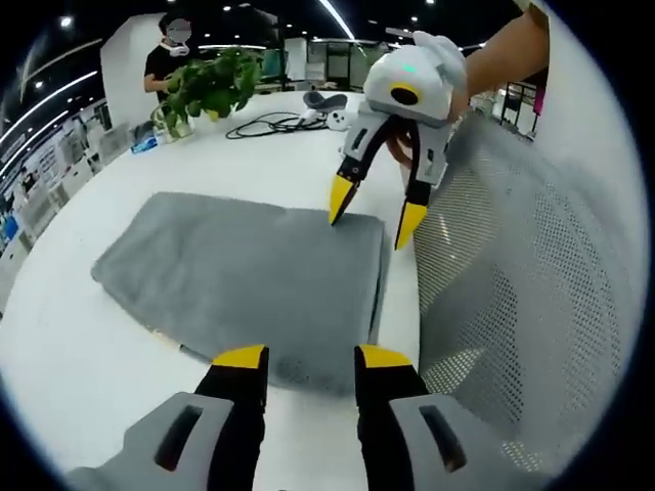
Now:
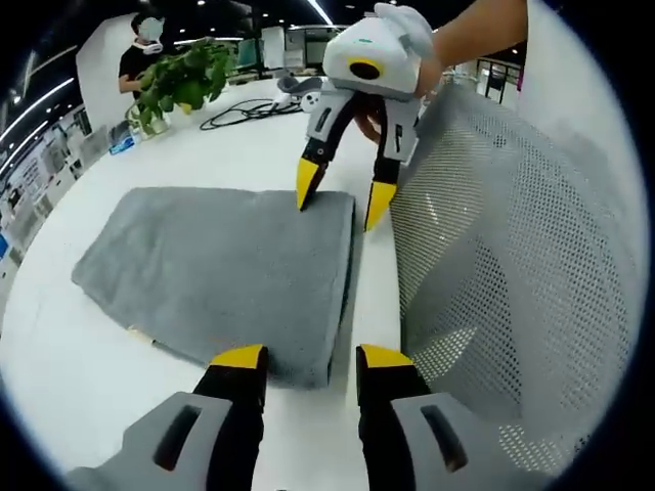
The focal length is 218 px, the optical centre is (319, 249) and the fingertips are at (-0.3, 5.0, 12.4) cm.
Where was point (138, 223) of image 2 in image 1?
[165, 228]
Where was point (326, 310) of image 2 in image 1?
[355, 326]
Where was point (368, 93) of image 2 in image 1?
[404, 117]
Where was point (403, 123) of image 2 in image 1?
[435, 148]
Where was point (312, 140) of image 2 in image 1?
[348, 158]
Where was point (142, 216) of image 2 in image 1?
[169, 221]
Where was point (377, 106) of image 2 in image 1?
[407, 130]
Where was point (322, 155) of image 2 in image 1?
[357, 174]
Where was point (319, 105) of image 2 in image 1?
[355, 126]
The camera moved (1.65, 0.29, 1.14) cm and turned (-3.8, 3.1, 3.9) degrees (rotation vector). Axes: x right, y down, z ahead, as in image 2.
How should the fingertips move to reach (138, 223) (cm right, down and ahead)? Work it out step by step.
In image 1: (165, 228)
Lens distortion: too large to triangulate
Depth by eye ≈ 19.4 cm
Right of the camera ≈ -22.0 cm
Down from the camera ≈ -3.2 cm
From the fingertips = (right, down, depth) − fingertips = (-22.0, -3.2, 19.4) − (-0.3, 5.0, 12.4) = (-21.7, -8.2, 7.0) cm
If I closed now, would that point be between the fingertips? no
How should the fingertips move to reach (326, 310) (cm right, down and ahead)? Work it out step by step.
In image 1: (355, 326)
Lens distortion: too large to triangulate
Depth by eye ≈ 15.2 cm
Right of the camera = (x − centre x) × depth / focal length = (326 − 319) × 15.2 / 218 = 0.5 cm
Down from the camera = (y − centre y) × depth / focal length = (310 − 249) × 15.2 / 218 = 4.3 cm
From the fingertips = (right, down, depth) − fingertips = (0.5, 4.3, 15.2) − (-0.3, 5.0, 12.4) = (0.8, -0.7, 2.8) cm
If I closed now, would that point be between the fingertips? no
